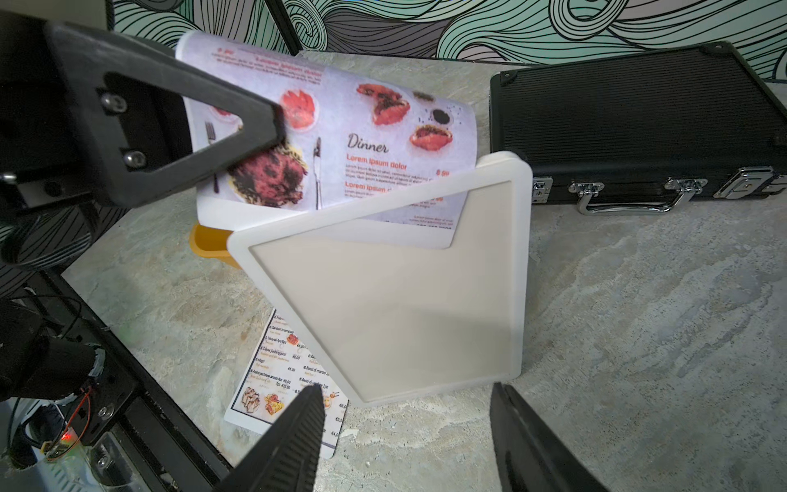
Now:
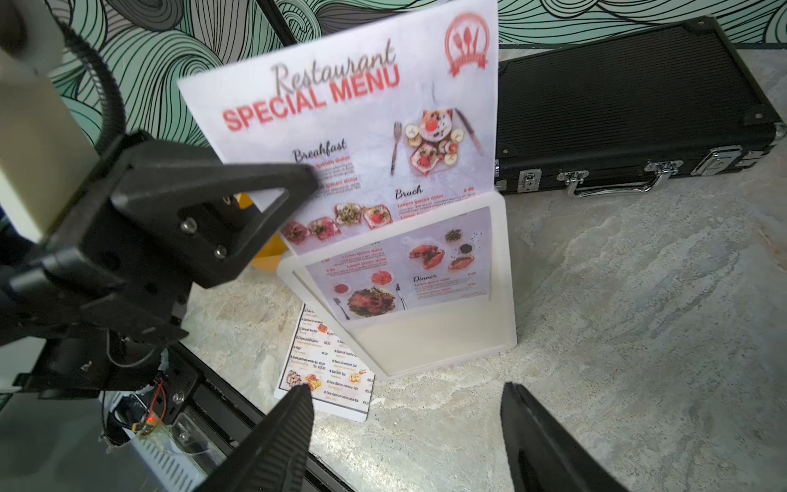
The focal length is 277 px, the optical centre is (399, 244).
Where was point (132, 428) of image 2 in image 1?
[41, 448]
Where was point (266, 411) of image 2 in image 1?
[211, 435]
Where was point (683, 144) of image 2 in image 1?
[709, 162]
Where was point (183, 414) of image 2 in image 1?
[108, 433]
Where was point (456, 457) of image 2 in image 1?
out of view
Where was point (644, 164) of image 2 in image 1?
[664, 181]
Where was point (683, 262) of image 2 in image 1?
[710, 291]
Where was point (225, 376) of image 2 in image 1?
[169, 389]
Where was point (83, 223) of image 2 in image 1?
moved
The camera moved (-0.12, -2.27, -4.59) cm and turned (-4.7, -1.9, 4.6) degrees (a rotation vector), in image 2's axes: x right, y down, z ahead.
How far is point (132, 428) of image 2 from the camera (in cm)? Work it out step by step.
Match in image 1: (41, 448)
Lens distortion: small, but non-square pixels can throw off triangulation
Estimated depth ~ 39.3 cm
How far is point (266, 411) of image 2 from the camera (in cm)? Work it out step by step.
Match in image 1: (211, 435)
Lens distortion: small, but non-square pixels can throw off triangulation
Estimated depth ~ 36.8 cm
